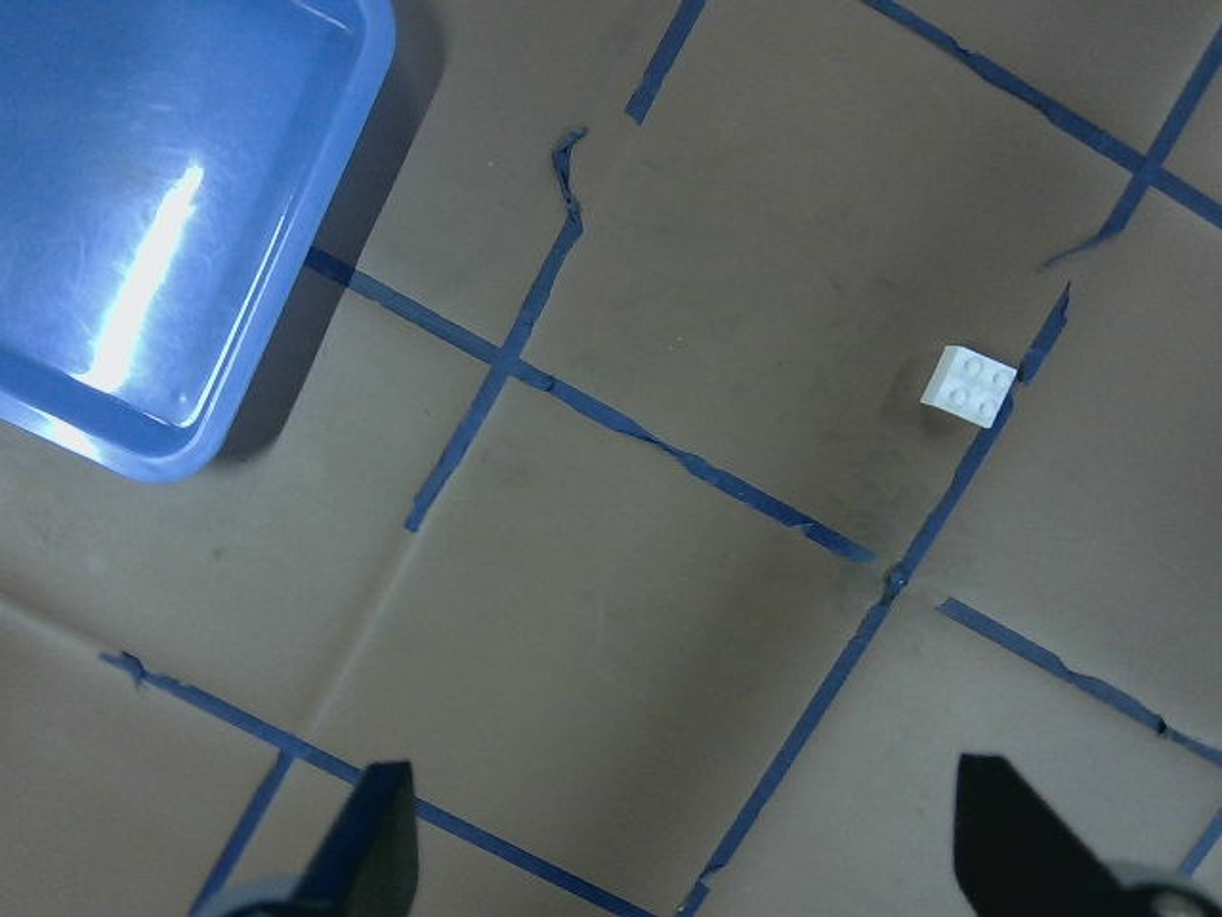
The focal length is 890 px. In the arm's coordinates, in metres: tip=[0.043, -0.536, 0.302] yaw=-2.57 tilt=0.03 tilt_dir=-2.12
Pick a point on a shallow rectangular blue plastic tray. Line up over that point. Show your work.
Shallow rectangular blue plastic tray: pixel (180, 132)
Where the gripper would land: (623, 512)
Offset right in the image: about -0.213 m
Offset up in the image: about 0.194 m
Image right, in the arm's axes = (cos(yaw), sin(yaw)) = (cos(-2.57), sin(-2.57)) = (-0.841, -0.541)
Image up, in the arm's axes = (-sin(yaw), cos(yaw)) = (0.541, -0.841)
Move = offset right * image right + offset up * image up = -0.213 * (-0.841, -0.541) + 0.194 * (0.541, -0.841) = (0.284, -0.048) m
Goal = tip + move = (0.043, -0.536) + (0.284, -0.048) = (0.327, -0.584) m
Distance to move = sqrt(0.284^2 + (-0.048)^2) = 0.288 m
Lined up to begin with (within 0.02 m)? 0.288 >= 0.02, so no
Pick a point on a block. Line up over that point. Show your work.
Block: pixel (969, 383)
Where the gripper would land: (623, 512)
Offset right in the image: about 0.171 m
Offset up in the image: about 0.065 m
Image right, in the arm's axes = (cos(yaw), sin(yaw)) = (cos(-2.57), sin(-2.57)) = (-0.841, -0.541)
Image up, in the arm's axes = (-sin(yaw), cos(yaw)) = (0.541, -0.841)
Move = offset right * image right + offset up * image up = 0.171 * (-0.841, -0.541) + 0.065 * (0.541, -0.841) = (-0.109, -0.147) m
Goal = tip + move = (0.043, -0.536) + (-0.109, -0.147) = (-0.066, -0.683) m
Distance to move = sqrt((-0.109)^2 + (-0.147)^2) = 0.183 m
Lined up to begin with (within 0.02 m)? 0.183 >= 0.02, so no
